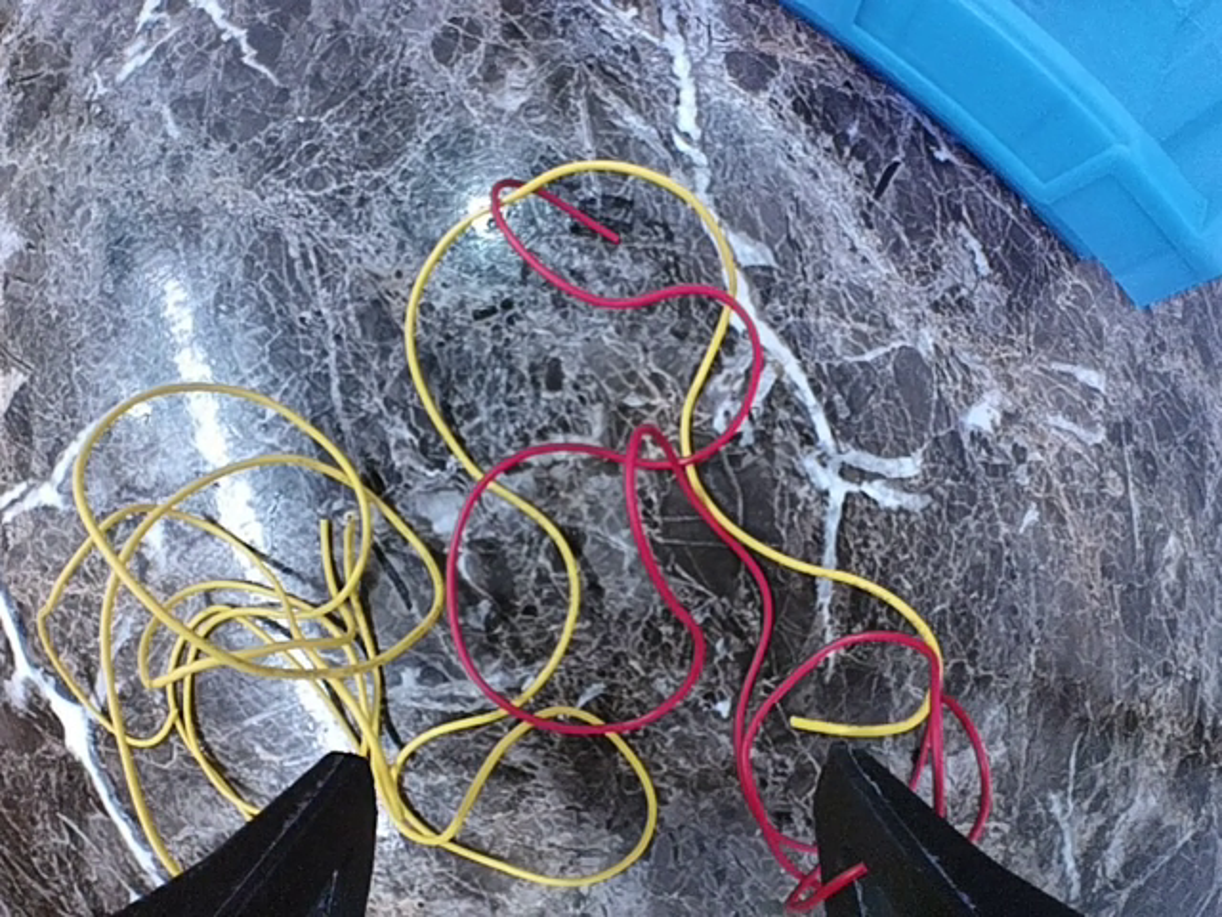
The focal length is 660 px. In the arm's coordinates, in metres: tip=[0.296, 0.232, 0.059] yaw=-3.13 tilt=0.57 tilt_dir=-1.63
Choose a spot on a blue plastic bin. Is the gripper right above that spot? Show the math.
Blue plastic bin: at (1089, 100)
Spot straight below the gripper: (586, 715)
Error right in the picture ≈ 0.112 m
Error up in the picture ≈ 0.132 m
Picture right, in the arm's axes = (cos(yaw), sin(yaw)) = (cos(-3.13), sin(-3.13)) = (-1.000, -0.012)
Picture up, in the arm's axes = (-sin(yaw), cos(yaw)) = (0.012, -1.000)
Move = error right × picture right + error up × picture up = 0.112 × (-1.000, -0.012) + 0.132 × (0.012, -1.000) = (-0.110, -0.133) m
Goal = tip + move = (0.296, 0.232) + (-0.110, -0.133) = (0.186, 0.099) m
Distance to move = √((-0.110)² + (-0.133)²) = 0.173 m
Lined up (within 0.02 m)? 0.173 ≥ 0.02, so no
